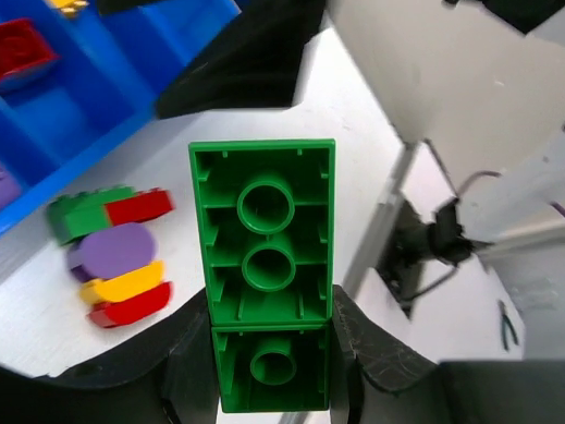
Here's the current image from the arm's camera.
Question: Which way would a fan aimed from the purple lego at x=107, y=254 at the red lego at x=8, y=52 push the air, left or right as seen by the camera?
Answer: left

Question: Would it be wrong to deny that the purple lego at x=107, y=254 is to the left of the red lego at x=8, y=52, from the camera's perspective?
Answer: no

